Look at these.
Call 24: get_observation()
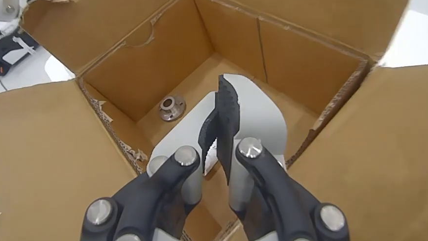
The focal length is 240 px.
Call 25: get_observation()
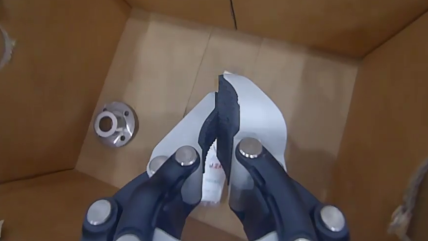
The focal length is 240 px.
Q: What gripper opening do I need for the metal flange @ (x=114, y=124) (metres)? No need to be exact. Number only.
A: 0.05
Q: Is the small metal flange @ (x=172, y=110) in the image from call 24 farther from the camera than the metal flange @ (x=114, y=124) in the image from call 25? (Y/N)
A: Y
